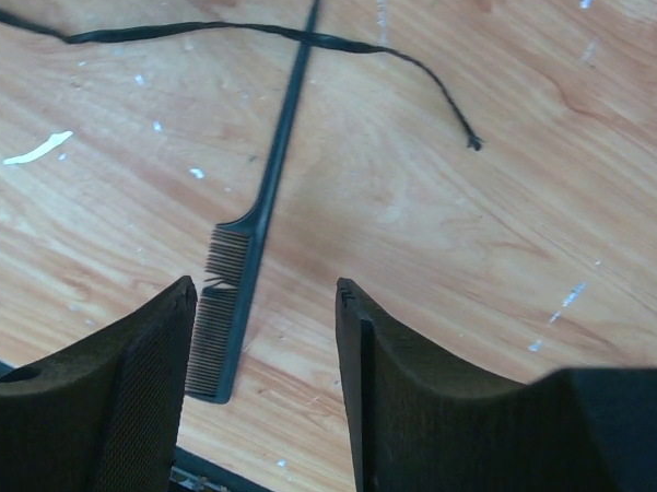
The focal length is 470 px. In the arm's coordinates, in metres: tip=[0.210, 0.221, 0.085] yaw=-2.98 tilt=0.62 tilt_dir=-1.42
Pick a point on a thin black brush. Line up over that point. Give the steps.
Thin black brush: at (236, 248)
Where the gripper would land: (271, 232)
Error right in the image ≈ -0.016 m
Error up in the image ≈ -0.007 m
Image right, in the arm's axes = (cos(yaw), sin(yaw)) = (cos(-2.98), sin(-2.98)) = (-0.987, -0.161)
Image up, in the arm's axes = (-sin(yaw), cos(yaw)) = (0.161, -0.987)
Move = error right × image right + error up × image up = -0.016 × (-0.987, -0.161) + (-0.007) × (0.161, -0.987) = (0.015, 0.009) m
Goal = tip + move = (0.210, 0.221) + (0.015, 0.009) = (0.225, 0.230) m
Distance to move = √(0.015² + 0.009²) = 0.017 m
Lined up to begin with (within 0.02 m)? 0.017 < 0.02, so yes
